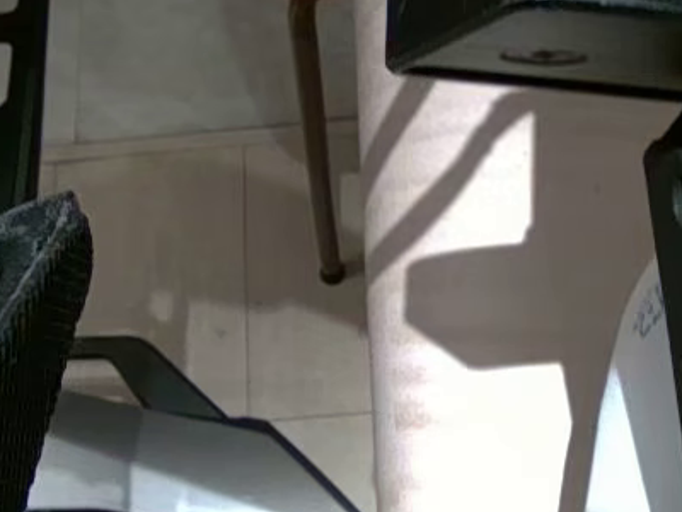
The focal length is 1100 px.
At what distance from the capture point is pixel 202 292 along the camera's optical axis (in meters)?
1.179

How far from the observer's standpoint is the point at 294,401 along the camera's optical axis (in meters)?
1.111

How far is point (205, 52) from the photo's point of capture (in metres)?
1.308

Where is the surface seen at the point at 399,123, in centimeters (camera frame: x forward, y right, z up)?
(31.1, 1.8, 3.7)

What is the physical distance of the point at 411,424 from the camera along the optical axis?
0.927ft

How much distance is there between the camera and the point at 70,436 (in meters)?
0.850

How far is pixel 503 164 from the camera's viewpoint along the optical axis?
29.6 centimetres

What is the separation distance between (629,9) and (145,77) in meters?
1.237

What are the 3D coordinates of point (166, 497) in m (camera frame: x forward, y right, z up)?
(0.823, -0.127, -0.179)

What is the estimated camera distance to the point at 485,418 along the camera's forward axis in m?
0.274

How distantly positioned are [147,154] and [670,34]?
117.8cm

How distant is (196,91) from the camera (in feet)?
4.223

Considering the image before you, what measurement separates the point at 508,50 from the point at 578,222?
162 millimetres

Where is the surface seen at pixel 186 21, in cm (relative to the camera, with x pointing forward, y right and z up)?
(133.0, -17.9, 27.9)

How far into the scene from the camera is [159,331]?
1170mm
